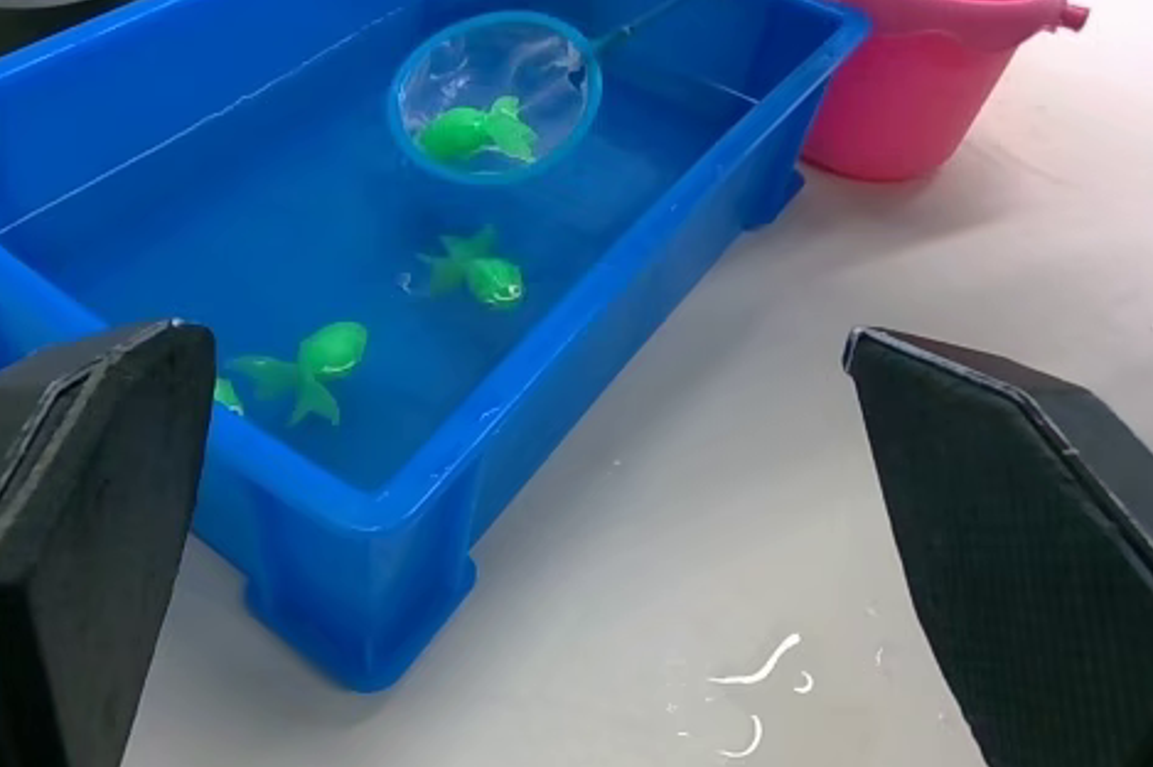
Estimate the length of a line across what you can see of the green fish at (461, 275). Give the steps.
Real size ≈ 2.7 cm
Opposite edges: (432, 282), (511, 264)
Size in pixels = √((511 − 432)² + (282 − 264)²) = 81 px
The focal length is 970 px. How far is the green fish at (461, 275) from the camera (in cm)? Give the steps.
Distance = focal length × real size ÷ size in pixels = 970 × 2.7 ÷ 81 = 32.3 cm
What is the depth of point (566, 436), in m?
0.30
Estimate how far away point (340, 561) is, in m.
0.20
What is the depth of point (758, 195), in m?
0.36
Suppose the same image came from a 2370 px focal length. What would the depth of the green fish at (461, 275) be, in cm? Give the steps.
Distance = focal length × real size ÷ size in pixels = 2370 × 2.7 ÷ 81 = 79.0 cm
